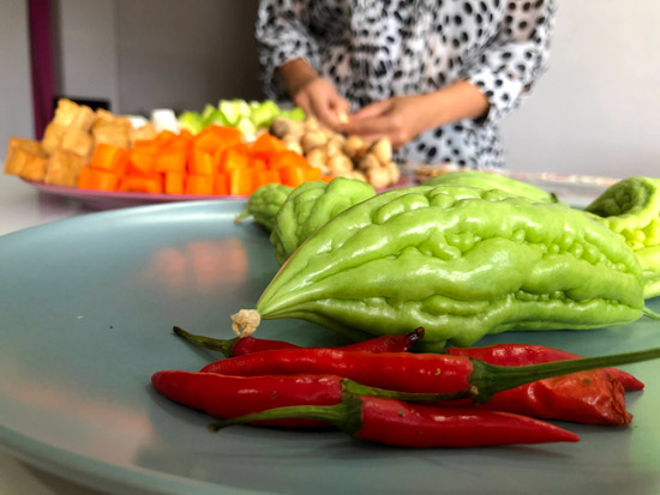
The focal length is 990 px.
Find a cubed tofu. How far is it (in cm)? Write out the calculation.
Position in the image: (64, 168)
Edges: (45, 182), (83, 156)
Apparent span = √((83 − 45)² + (182 − 156)²) = 46 px
Real span ≈ 3.2 cm
Depth = focal length × real span ÷ apparent span = 990 × 3.2 ÷ 46 = 68.9 cm
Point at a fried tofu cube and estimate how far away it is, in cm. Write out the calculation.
Position in the image: (73, 115)
Edges: (55, 110), (94, 121)
Apparent span = √((94 − 55)² + (121 − 110)²) = 41 px
Real span ≈ 3.1 cm
Depth = focal length × real span ÷ apparent span = 990 × 3.1 ÷ 41 = 74.9 cm
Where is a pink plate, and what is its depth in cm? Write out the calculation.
Position in the image: (144, 197)
Edges: (22, 179), (411, 182)
Apparent span = √((411 − 22)² + (182 − 179)²) = 389 px
Real span ≈ 25.6 cm
Depth = focal length × real span ÷ apparent span = 990 × 25.6 ÷ 389 = 65.2 cm
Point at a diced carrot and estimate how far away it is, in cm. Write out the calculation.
Position in the image: (142, 183)
Edges: (119, 183), (162, 183)
Apparent span = 162 − 119 = 43 px
Real span ≈ 2.9 cm
Depth = focal length × real span ÷ apparent span = 990 × 2.9 ÷ 43 = 66.8 cm
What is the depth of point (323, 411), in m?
0.364
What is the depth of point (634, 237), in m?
0.472
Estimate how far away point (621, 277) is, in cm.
43.3
